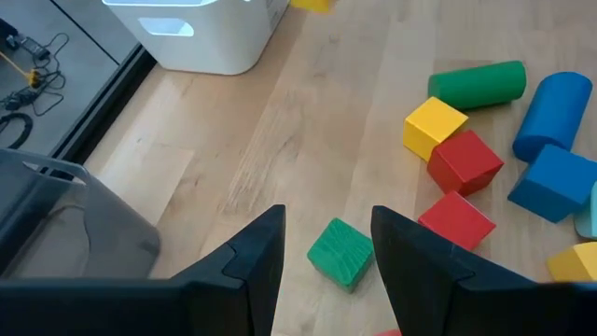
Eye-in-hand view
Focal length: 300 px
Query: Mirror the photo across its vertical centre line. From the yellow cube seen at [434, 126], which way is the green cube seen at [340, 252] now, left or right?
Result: right
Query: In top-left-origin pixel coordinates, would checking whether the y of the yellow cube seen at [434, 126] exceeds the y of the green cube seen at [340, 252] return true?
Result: no
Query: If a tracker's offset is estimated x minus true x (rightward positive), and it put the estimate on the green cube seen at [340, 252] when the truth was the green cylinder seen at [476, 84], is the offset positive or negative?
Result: negative
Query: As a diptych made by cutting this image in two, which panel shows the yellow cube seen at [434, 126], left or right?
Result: right
